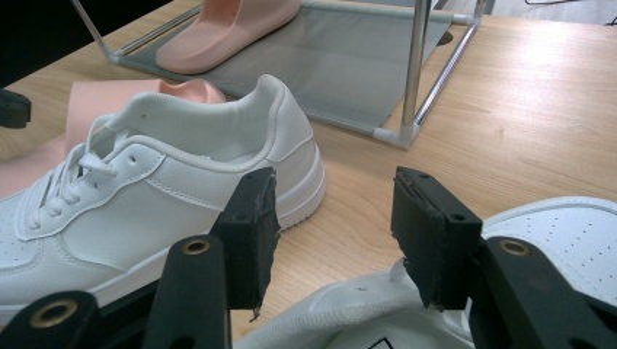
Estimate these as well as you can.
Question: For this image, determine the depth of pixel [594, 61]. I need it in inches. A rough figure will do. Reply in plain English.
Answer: Pixel [594, 61] sits 13 in from the camera.

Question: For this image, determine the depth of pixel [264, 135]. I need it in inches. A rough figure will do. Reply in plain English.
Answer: Pixel [264, 135] sits 10 in from the camera.

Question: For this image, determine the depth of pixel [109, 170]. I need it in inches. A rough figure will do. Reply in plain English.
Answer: Pixel [109, 170] sits 7 in from the camera.

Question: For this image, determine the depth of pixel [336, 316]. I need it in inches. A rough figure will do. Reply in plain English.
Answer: Pixel [336, 316] sits 4 in from the camera.

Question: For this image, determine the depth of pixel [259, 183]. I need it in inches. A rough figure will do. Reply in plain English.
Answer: Pixel [259, 183] sits 4 in from the camera.

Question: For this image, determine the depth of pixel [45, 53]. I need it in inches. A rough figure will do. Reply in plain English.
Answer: Pixel [45, 53] sits 28 in from the camera.

